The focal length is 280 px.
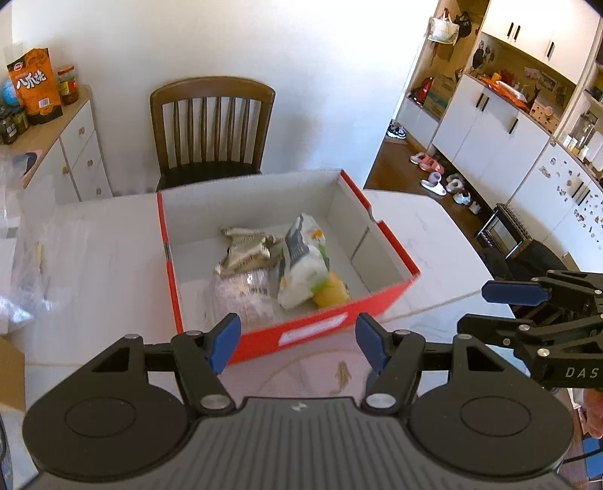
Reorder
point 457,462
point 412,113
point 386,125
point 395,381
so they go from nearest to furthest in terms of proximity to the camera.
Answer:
1. point 457,462
2. point 395,381
3. point 386,125
4. point 412,113

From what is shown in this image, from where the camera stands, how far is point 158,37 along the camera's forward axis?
25.87 inches

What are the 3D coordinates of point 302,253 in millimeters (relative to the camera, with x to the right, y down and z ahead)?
(5, 3, 336)

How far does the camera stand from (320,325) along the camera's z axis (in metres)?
0.31

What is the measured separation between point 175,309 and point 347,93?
112.5 cm

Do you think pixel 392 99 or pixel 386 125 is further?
pixel 386 125

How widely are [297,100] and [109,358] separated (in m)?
1.15

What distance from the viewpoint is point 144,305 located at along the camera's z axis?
342 millimetres

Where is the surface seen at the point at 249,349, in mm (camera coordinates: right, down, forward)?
(-52, 105, 284)

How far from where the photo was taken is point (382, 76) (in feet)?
3.29

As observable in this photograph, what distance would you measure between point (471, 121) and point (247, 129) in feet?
6.44

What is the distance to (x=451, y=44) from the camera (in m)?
2.01

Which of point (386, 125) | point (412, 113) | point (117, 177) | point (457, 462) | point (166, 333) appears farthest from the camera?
point (412, 113)

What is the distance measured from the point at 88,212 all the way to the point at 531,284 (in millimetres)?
635

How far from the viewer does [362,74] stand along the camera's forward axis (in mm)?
981

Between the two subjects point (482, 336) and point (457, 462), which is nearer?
point (457, 462)

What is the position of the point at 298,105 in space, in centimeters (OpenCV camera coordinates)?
(0.0, -59.1, 104.3)

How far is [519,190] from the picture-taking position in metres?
1.58

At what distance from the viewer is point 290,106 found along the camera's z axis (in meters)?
1.04

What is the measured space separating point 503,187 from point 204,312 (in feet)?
7.41

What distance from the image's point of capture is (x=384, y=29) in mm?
816

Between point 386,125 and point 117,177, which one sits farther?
point 386,125

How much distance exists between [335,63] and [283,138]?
1.305ft
